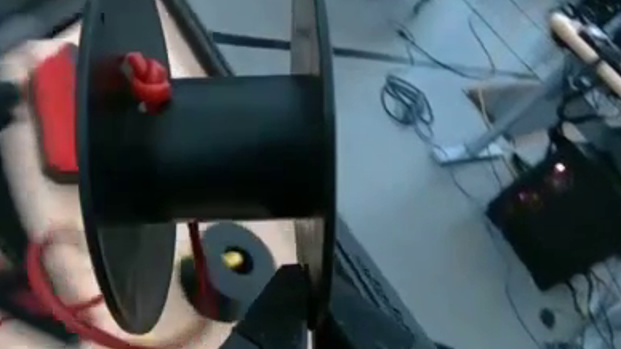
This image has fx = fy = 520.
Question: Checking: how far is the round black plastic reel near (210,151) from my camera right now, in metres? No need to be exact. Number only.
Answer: 0.1

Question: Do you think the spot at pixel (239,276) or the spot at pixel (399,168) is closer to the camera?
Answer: spot at pixel (239,276)

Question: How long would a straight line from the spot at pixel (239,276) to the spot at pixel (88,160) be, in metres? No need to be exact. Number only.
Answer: 0.3

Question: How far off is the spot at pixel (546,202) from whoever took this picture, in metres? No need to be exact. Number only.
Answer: 2.4

